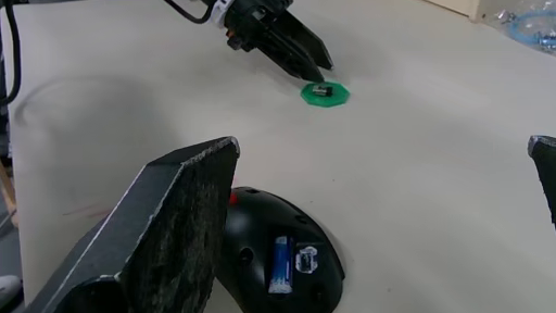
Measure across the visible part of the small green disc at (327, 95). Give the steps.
Physical size ≈ 4.6 cm
Edge pixels: (301, 95), (349, 95)
Size in pixels = 349 − 301 = 48 px
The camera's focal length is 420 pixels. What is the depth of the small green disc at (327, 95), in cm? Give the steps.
Depth = focal length × physical size ÷ size in pixels = 420 × 4.6 ÷ 48 = 40.2 cm
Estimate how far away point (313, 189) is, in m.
0.300
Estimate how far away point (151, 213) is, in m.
0.062
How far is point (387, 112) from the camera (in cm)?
39.5
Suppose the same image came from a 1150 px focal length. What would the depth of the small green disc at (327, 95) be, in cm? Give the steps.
Depth = focal length × physical size ÷ size in pixels = 1150 × 4.6 ÷ 48 = 110.2 cm
